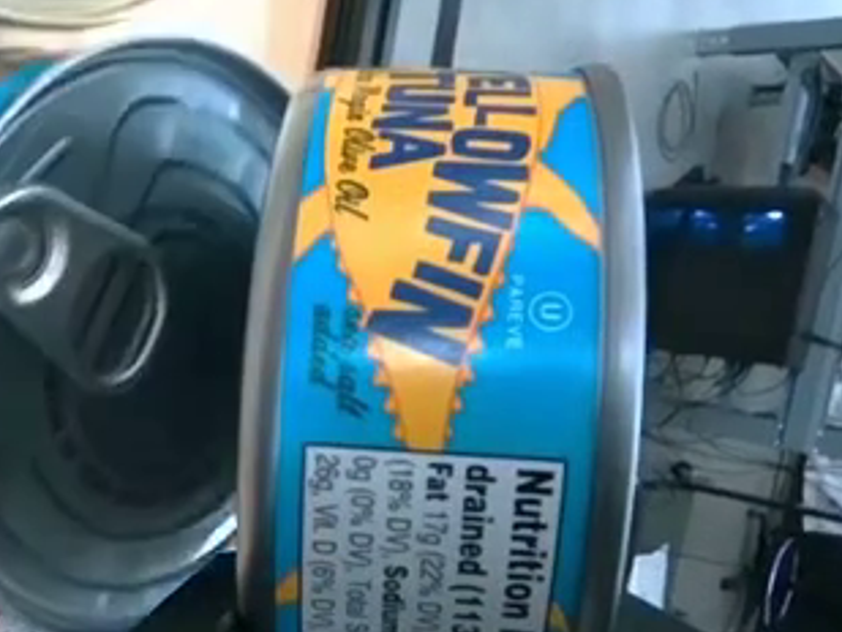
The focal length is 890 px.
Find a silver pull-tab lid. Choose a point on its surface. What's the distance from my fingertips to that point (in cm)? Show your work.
Where the fingertips would meet: at (386, 600), depth ≈ 10.9 cm
Silver pull-tab lid: at (69, 276), depth ≈ 11.1 cm
Forward = object depth - fingertip depth = 11.1 - 10.9 = 0.2 cm
Right of the fingertips ≈ -3.9 cm
Down from the fingertips ≈ -4.0 cm
Distance = √(forward² + right² + down²) = √(0.2² + (-3.9)² + (-4.0)²) = 5.6 cm
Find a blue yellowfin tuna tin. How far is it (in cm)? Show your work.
Location: (450, 325)
Opposite edges: (243, 394), (637, 421)
Size in the image = √((637 - 243)² + (421 - 394)²) = 395 px
Physical size ≈ 3.4 cm
Distance = focal length · physical size / size in the image = 890 · 3.4 / 395 = 7.7 cm
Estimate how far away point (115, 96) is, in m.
0.112
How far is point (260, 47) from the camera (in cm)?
30.9
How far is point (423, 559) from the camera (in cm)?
7.9
